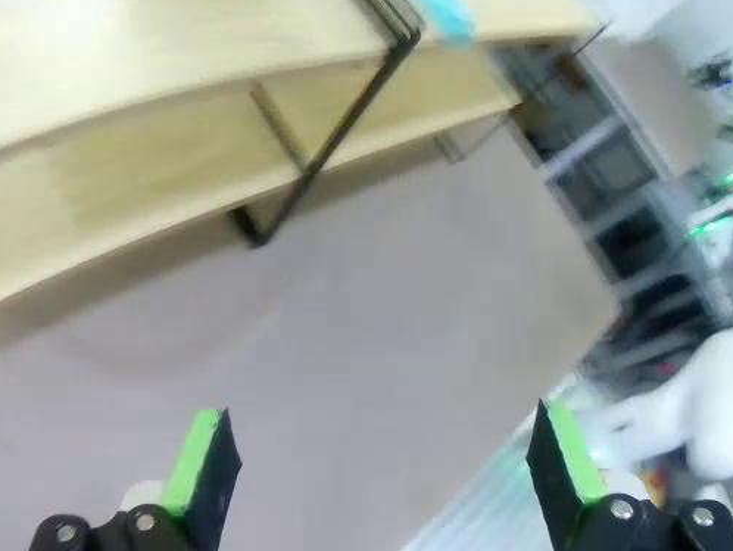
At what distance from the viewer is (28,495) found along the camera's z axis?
41.5 centimetres

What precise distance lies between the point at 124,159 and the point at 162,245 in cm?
16.8

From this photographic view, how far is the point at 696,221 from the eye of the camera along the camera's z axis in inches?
64.01

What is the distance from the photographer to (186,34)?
11.39 inches

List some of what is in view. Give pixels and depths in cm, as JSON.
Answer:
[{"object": "shelves", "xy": [125, 34], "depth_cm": 26.9}]

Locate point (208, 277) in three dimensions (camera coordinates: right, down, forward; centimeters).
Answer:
(-18.3, 0.3, 60.2)

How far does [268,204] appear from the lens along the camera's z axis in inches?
26.81

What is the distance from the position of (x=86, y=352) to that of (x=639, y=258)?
2.459m

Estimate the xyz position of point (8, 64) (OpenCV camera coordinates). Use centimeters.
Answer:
(-19.2, -11.3, 22.5)

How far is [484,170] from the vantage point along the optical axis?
3.012ft

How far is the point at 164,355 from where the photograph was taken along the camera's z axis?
54.3 cm

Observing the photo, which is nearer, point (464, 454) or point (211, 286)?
point (211, 286)

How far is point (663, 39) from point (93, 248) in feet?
9.178

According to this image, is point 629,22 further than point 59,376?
Yes

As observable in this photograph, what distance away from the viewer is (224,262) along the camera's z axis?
62.0cm

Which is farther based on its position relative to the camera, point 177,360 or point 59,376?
point 177,360

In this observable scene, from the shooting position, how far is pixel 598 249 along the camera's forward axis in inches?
86.30

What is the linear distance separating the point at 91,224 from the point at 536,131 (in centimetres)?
265.6
